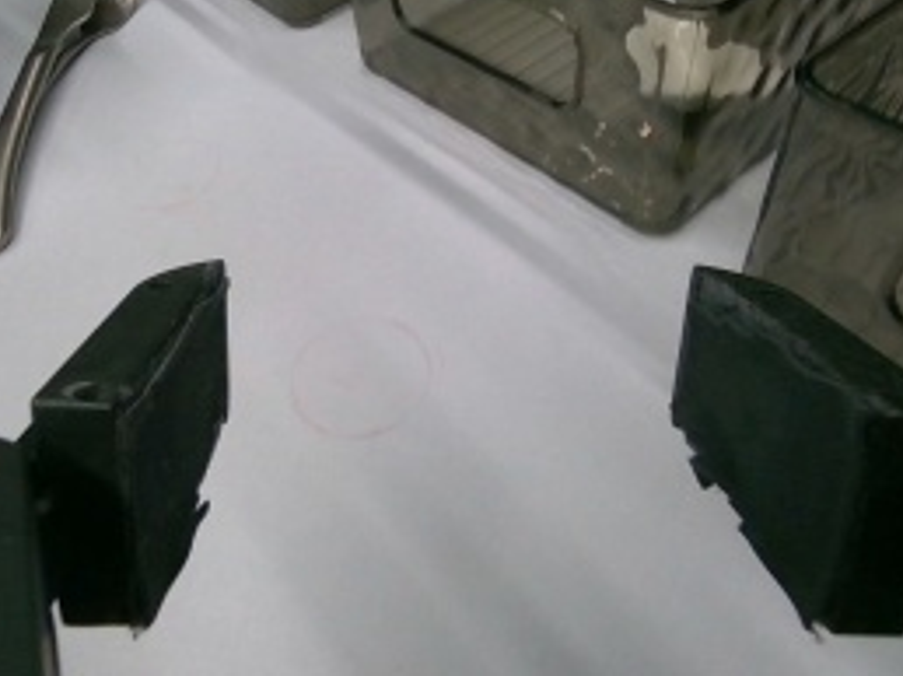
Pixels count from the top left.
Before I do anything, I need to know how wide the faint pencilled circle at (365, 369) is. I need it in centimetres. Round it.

4

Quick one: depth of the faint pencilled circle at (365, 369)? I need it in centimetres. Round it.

21

